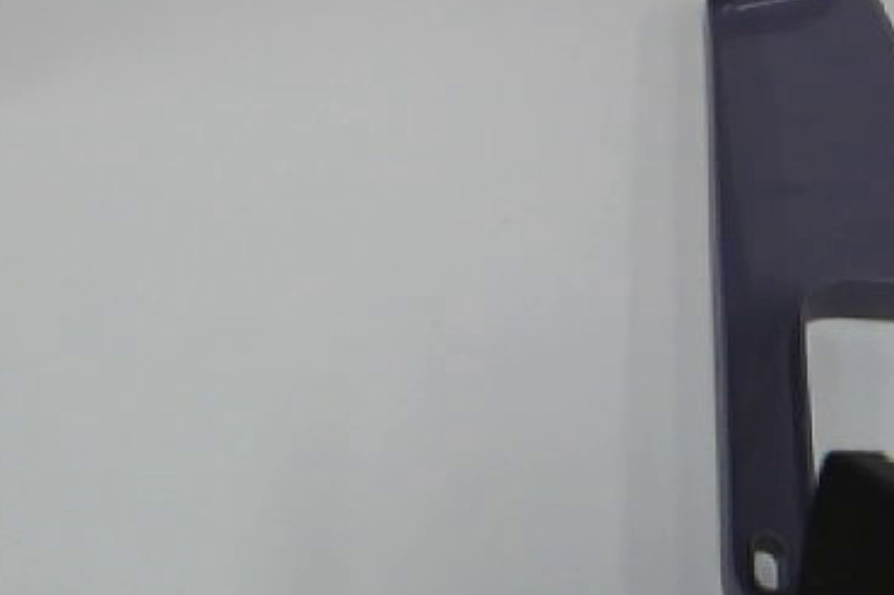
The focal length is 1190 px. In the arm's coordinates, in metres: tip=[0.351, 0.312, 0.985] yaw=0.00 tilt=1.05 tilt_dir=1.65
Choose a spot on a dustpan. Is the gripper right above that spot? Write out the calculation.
Dustpan: pixel (851, 181)
Spot straight below the gripper: below the image
Gap right in the image ≈ 0.188 m
Gap up in the image ≈ 0.271 m
Image right, in the arm's axes = (cos(yaw), sin(yaw)) = (cos(0.00), sin(0.00)) = (1.000, 0.000)
Image up, in the arm's axes = (-sin(yaw), cos(yaw)) = (0.000, 1.000)
Move = gap right × image right + gap up × image up = 0.188 × (1.000, 0.000) + 0.271 × (0.000, 1.000) = (0.188, 0.271) m
Target = tip + move = (0.351, 0.312) + (0.188, 0.271) = (0.539, 0.583) m
Distance to move = √(0.188² + 0.271²) = 0.330 m
Lined up (within 0.02 m)? 0.330 ≥ 0.02, so no
